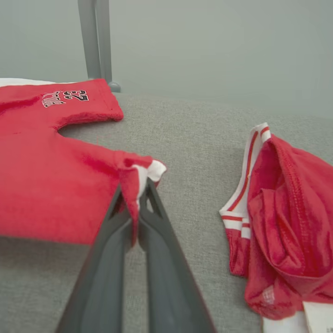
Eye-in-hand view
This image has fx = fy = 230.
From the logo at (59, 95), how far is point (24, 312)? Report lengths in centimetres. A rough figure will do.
26

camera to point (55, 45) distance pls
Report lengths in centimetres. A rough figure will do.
58

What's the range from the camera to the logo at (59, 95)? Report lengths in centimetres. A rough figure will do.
30

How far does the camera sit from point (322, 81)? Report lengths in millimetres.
606

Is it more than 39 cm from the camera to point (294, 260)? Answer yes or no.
no

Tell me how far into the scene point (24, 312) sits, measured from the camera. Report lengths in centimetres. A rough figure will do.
14

